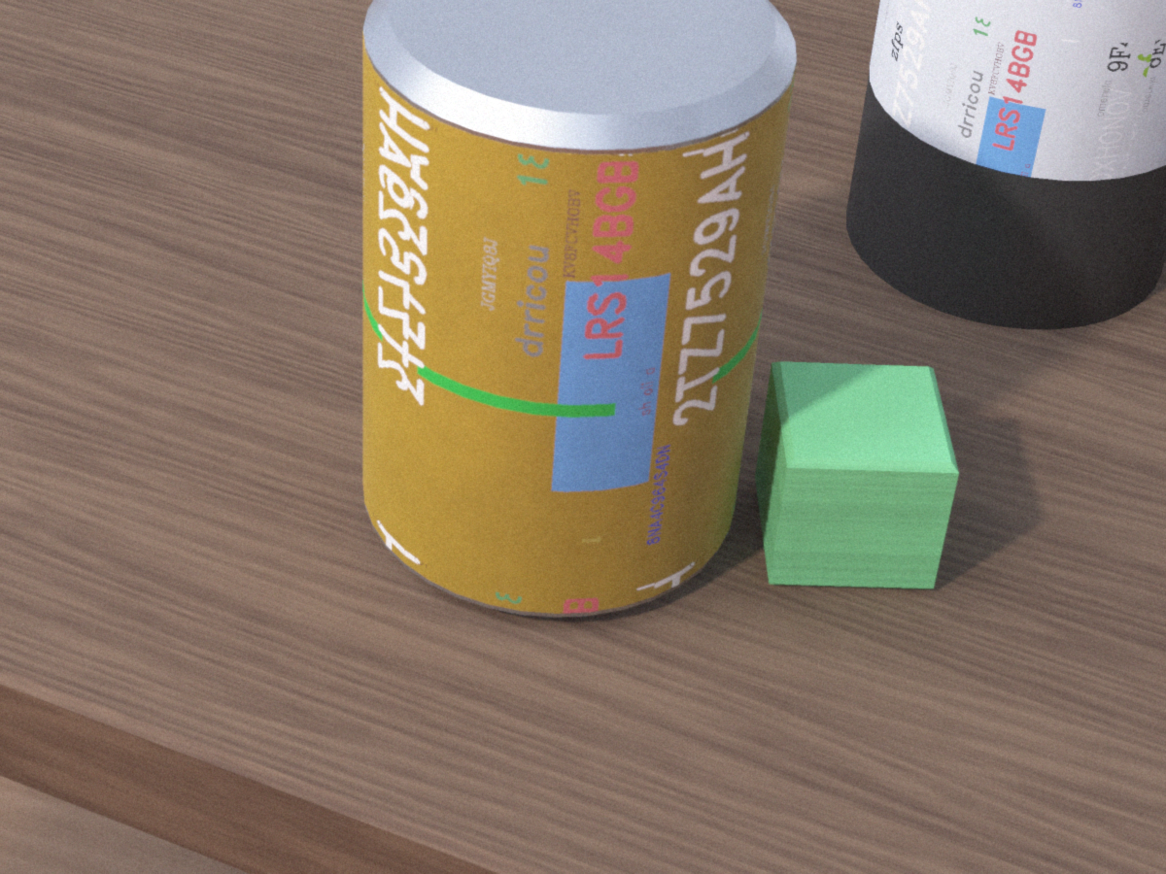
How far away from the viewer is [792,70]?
1.222 feet

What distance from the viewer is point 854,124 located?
1.862ft

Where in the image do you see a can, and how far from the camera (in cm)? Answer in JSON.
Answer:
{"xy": [564, 286], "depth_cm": 36.6}

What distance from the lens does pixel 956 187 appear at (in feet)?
1.593

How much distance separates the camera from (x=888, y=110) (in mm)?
493

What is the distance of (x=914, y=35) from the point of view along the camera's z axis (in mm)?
477

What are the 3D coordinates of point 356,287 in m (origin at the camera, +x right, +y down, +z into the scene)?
(-0.051, -0.034, 0.498)

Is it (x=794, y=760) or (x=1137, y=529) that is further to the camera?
(x=1137, y=529)

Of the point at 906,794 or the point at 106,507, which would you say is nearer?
the point at 906,794

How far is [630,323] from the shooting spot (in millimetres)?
372

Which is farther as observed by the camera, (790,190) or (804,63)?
(804,63)

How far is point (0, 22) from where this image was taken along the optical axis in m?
0.581

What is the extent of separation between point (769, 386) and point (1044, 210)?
0.087 metres

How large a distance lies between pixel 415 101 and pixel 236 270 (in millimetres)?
153

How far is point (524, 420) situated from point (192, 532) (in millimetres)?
84

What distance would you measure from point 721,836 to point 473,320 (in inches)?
3.86

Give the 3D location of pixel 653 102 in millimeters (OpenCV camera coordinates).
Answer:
(11, -54, 354)

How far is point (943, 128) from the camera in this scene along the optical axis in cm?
48.0
